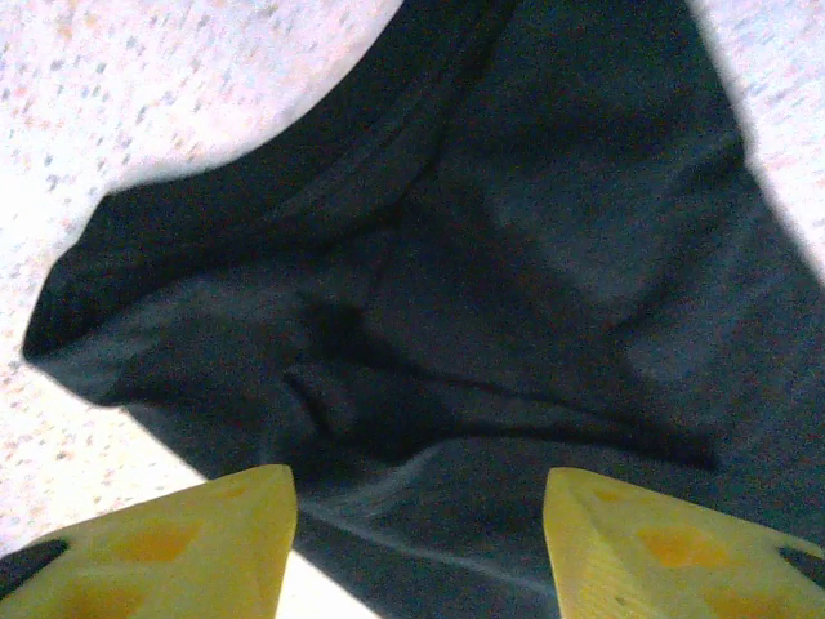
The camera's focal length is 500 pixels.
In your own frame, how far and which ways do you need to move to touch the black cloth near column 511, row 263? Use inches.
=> Right by 1.3 inches / up by 0.2 inches / forward by 3.9 inches.
